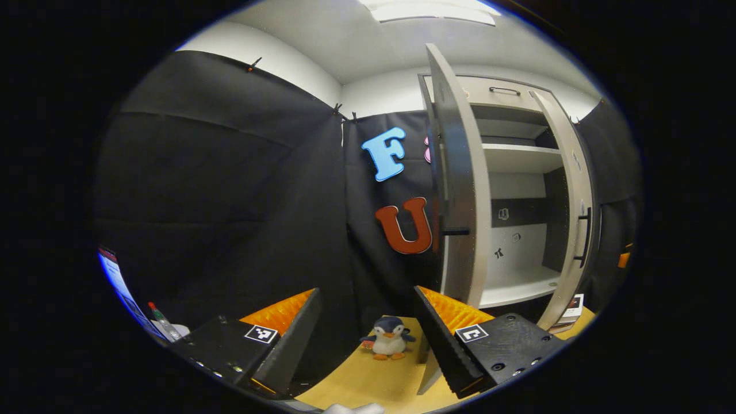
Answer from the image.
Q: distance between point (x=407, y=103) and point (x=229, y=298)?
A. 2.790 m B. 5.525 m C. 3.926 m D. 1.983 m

D

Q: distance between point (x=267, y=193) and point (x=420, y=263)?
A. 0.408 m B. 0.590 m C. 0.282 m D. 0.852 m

D

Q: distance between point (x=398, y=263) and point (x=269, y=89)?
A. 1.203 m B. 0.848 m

A

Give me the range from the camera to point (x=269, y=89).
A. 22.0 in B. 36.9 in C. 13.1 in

A

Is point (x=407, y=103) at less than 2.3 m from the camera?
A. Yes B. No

A

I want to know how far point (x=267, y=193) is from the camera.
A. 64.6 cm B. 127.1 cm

A

